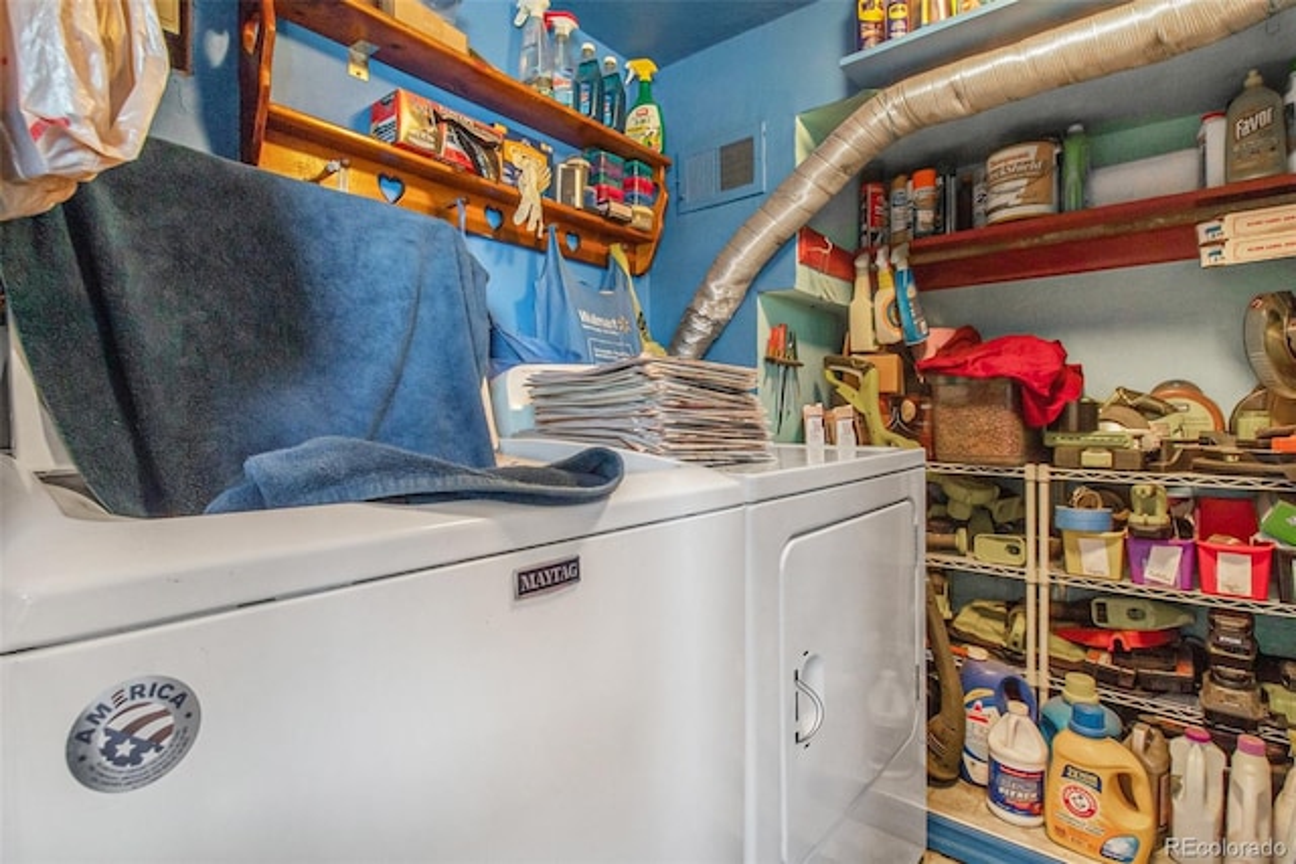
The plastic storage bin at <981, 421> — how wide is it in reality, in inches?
~11.5 in

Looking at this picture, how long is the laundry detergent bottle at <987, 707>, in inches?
~10.6 in

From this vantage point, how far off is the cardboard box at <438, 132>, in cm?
~133.5 cm

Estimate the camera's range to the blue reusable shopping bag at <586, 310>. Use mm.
~1577 mm

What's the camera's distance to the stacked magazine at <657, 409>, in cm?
~96.3 cm

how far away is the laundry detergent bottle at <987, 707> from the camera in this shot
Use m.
~1.620 m

